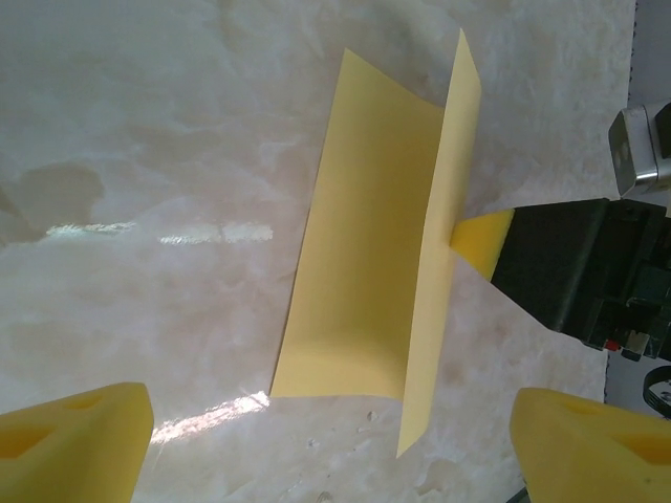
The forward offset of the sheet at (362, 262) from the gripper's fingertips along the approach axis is 15.0 centimeters.
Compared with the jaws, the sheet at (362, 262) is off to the right.
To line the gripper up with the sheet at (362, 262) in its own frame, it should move 1.8 centimeters to the right and 4.0 centimeters down.
